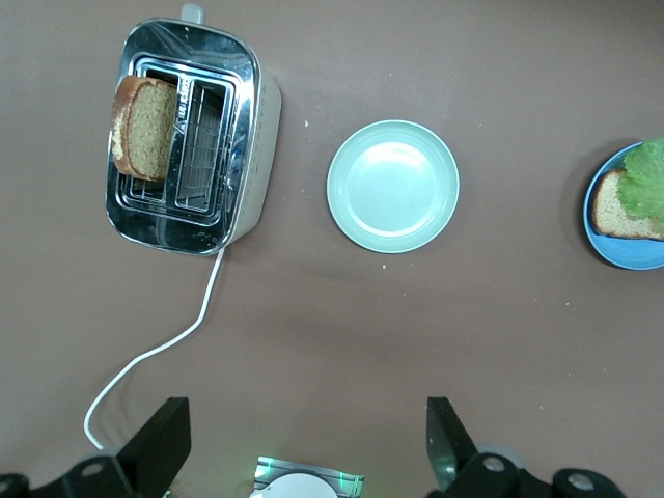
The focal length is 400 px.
Sliding the toaster straight sideways out of the frame, which way is the longer trip, left or right?
Answer: Right
Suppose the image is mirrored across its horizontal midline. Is the toaster then right or left of centre?
Answer: Left
